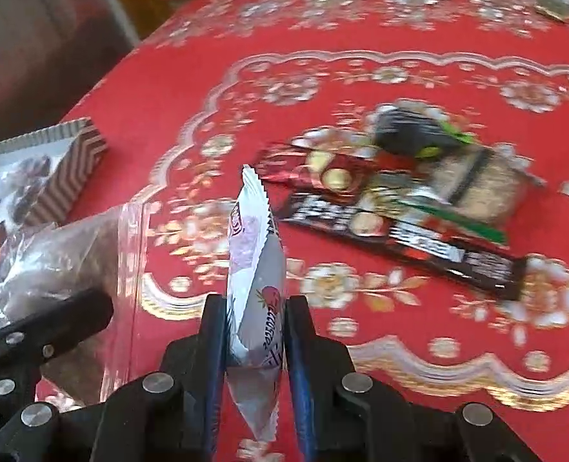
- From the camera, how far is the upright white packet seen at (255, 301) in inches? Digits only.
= 3.8
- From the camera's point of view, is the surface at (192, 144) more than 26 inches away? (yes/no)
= No.
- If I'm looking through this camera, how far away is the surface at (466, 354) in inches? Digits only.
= 6.5
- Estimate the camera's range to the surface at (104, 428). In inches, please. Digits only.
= 2.3
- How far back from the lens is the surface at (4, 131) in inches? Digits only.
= 21.3
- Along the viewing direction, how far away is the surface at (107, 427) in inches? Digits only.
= 2.3
